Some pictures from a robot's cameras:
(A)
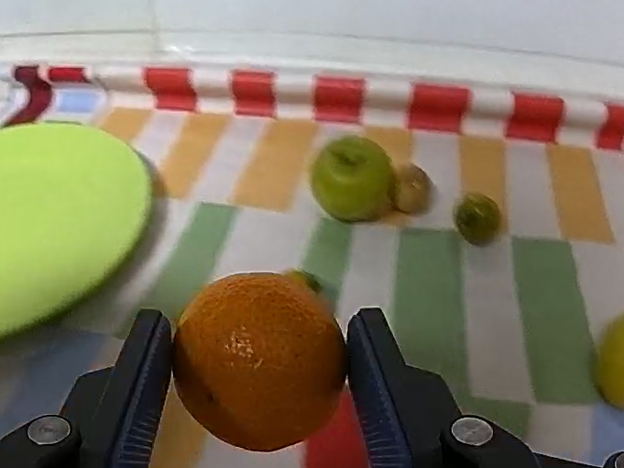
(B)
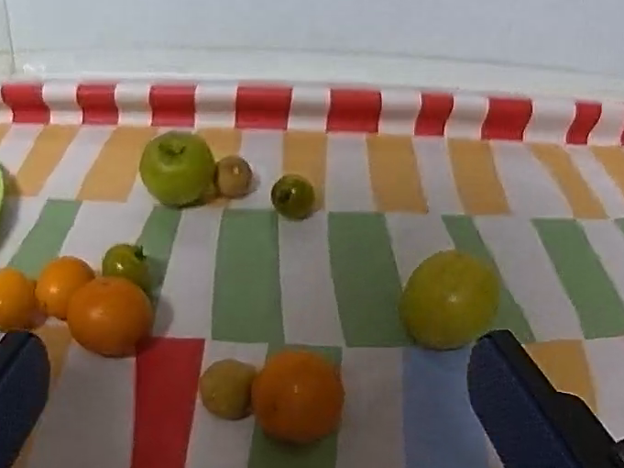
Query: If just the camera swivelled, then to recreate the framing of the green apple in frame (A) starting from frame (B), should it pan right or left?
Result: left
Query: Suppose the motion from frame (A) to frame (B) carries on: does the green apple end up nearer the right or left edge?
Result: left
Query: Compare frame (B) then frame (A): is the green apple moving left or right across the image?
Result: right
